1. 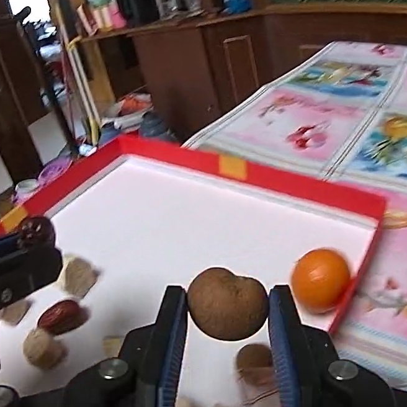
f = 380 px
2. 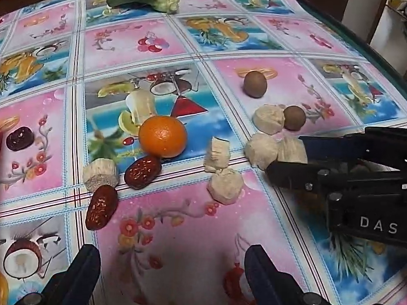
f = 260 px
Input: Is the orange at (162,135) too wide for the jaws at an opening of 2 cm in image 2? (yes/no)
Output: Yes.
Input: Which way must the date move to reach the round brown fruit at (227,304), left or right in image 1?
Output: Right.
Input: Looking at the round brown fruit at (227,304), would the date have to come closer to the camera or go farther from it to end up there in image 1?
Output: Closer.
